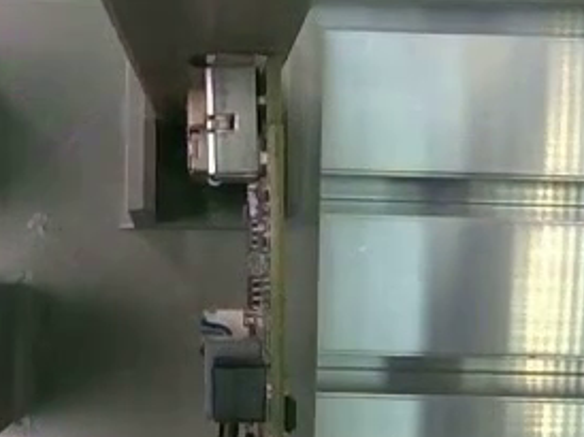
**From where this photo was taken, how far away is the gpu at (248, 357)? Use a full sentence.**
Looking through the camera, the gpu at (248, 357) is about 11.0 cm away.

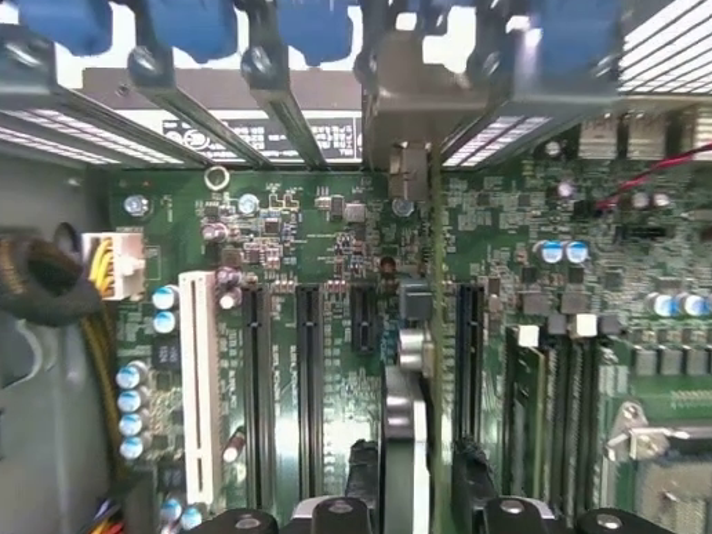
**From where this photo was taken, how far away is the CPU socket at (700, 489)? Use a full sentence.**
Looking through the camera, the CPU socket at (700, 489) is about 20.9 cm away.

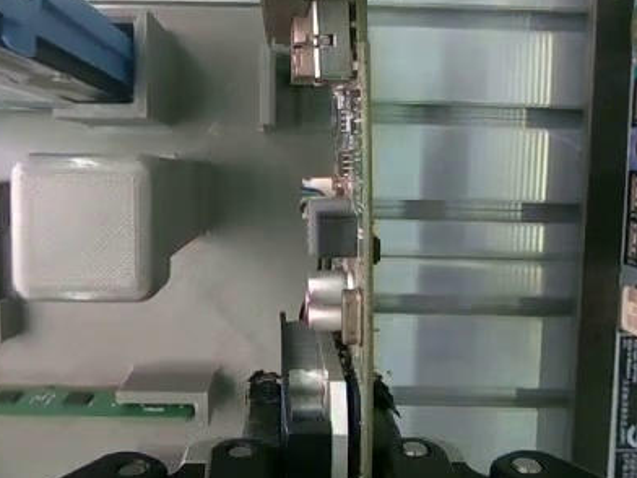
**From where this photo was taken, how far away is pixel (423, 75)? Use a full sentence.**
Looking through the camera, pixel (423, 75) is about 26.3 cm away.

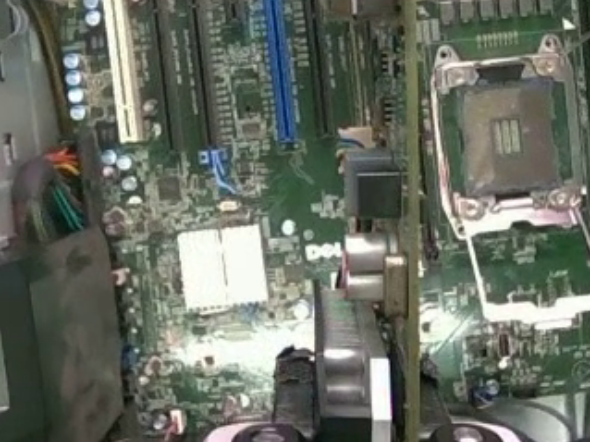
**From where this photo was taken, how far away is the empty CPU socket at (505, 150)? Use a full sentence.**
Looking through the camera, the empty CPU socket at (505, 150) is about 37.9 cm away.

